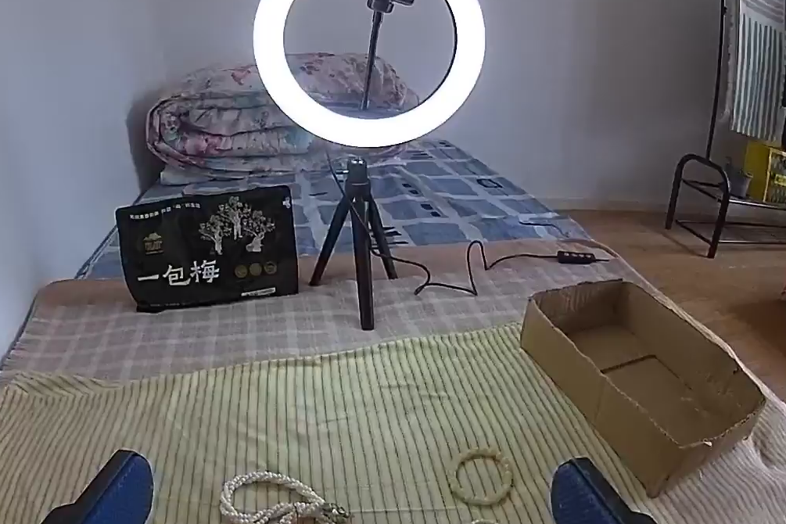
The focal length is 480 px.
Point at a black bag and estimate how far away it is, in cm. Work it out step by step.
Pixel: (199, 249)
Endpoints: (201, 195), (215, 303)
Apparent span = sqrt((215 - 201)**2 + (303 - 195)**2) = 109 px
True span ~ 14.4 cm
Distance from the camera = focal length * true span / apparent span = 480 * 14.4 / 109 = 63.4 cm
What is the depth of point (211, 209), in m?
0.592
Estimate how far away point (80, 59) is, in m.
0.762
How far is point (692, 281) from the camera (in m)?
1.403
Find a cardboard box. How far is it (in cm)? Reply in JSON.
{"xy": [660, 389], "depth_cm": 44.8}
